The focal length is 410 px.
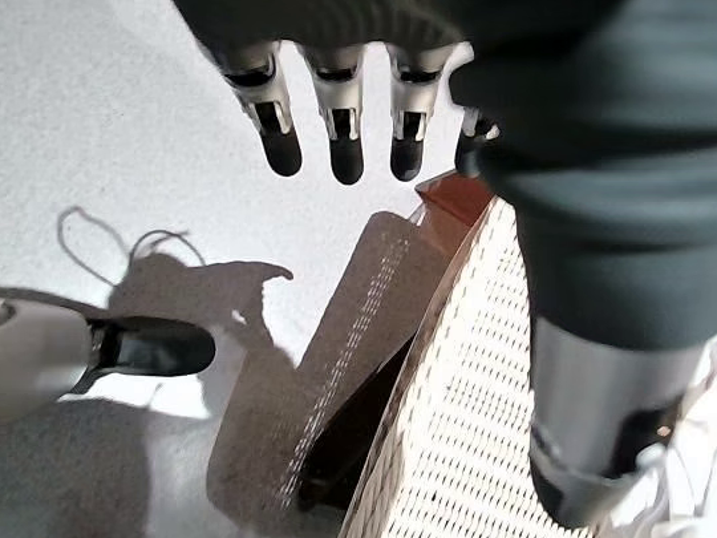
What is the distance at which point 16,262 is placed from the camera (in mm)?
529

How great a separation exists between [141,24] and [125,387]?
52.1 cm

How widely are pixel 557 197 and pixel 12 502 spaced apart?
2.210 ft

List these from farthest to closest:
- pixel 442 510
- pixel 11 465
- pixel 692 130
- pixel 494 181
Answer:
pixel 11 465
pixel 442 510
pixel 494 181
pixel 692 130

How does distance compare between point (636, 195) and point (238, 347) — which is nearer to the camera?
point (636, 195)

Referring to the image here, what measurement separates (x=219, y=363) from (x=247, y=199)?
0.242m

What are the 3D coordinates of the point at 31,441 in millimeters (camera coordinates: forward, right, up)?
(494, -398, -211)

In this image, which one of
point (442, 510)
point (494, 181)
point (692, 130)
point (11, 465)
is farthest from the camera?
point (11, 465)

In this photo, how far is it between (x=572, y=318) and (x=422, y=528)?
0.820 ft

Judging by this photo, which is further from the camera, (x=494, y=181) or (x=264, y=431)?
(x=264, y=431)

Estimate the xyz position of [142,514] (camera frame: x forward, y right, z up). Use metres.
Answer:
(0.519, -0.277, -0.316)

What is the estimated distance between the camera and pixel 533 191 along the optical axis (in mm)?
63

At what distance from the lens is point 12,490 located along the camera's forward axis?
0.481 m

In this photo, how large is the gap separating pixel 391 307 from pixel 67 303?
0.447 metres

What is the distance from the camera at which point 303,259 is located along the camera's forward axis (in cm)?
63.6

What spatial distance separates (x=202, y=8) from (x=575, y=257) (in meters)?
0.081

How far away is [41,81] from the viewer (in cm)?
57.7

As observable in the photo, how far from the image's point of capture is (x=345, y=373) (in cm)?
62.1

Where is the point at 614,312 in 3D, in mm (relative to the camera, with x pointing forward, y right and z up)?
(65, 40, -7)

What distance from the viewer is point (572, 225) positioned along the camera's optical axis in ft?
0.202

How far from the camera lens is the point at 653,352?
0.065 metres

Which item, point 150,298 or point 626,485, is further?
point 150,298

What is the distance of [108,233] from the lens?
56.4 cm
